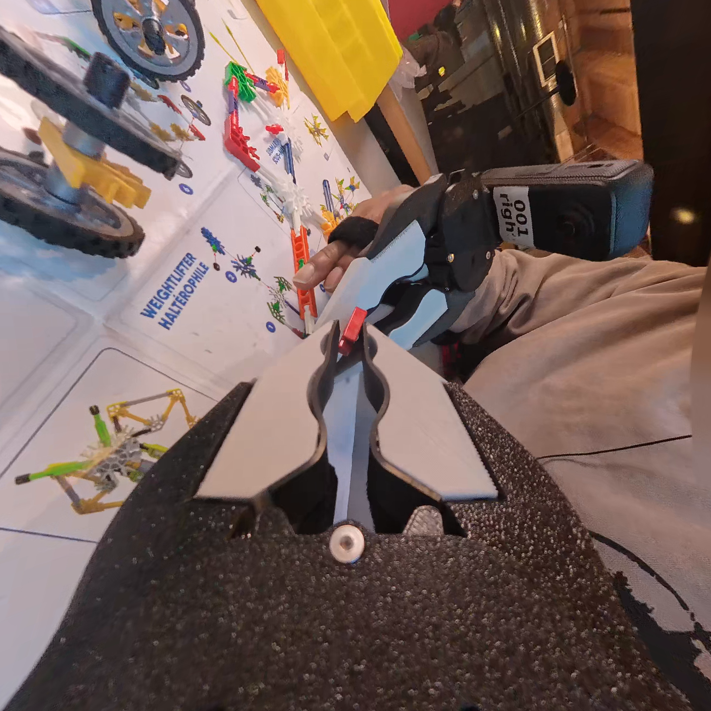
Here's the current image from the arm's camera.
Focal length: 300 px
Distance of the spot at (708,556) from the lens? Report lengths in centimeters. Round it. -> 18 cm
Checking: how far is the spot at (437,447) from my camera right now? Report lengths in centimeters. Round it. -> 7 cm
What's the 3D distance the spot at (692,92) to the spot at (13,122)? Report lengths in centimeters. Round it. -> 482 cm
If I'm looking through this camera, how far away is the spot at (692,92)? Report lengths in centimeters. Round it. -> 277 cm
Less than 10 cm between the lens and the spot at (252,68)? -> no
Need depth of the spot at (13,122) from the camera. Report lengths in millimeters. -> 104 mm
